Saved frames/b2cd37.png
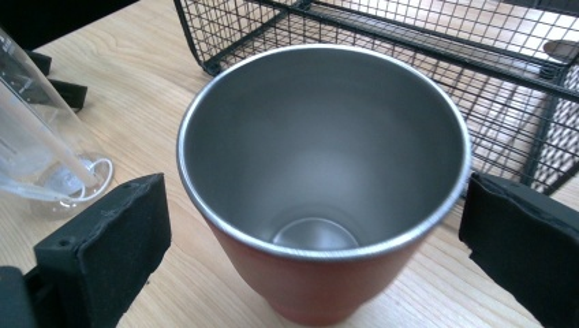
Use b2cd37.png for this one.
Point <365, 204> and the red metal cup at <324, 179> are 0.024 metres apart.
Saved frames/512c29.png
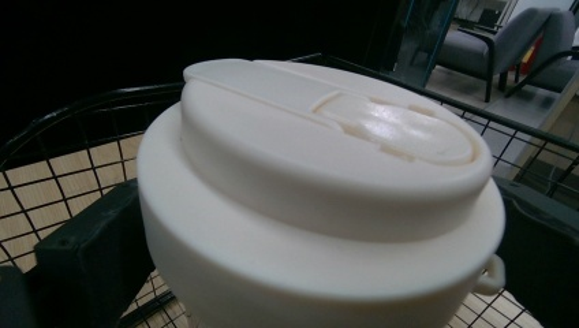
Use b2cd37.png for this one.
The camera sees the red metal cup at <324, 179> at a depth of 0.155 metres.
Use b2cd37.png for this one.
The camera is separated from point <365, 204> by 0.149 metres.
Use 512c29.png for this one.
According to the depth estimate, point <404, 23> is 1.162 metres from the camera.
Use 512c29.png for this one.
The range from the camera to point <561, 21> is 2.414 metres.
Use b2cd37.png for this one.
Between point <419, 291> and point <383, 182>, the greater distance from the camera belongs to point <419, 291>.
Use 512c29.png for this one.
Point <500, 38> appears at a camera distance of 2.464 metres.
